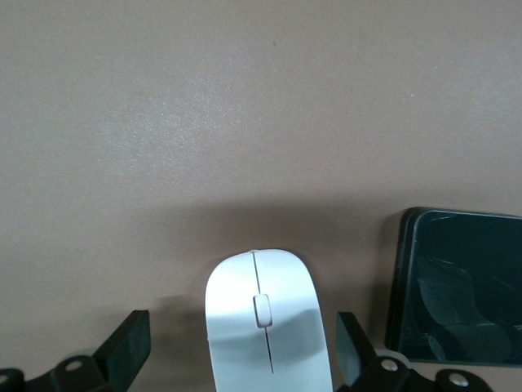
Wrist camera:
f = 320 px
### Work out how far the white mouse at (x=265, y=327) is from the camera's viewpoint. I need it in m.
0.155

### Relative to my fingertips, how far to the side is the white mouse at (x=265, y=327) (m)?
right: 0.011

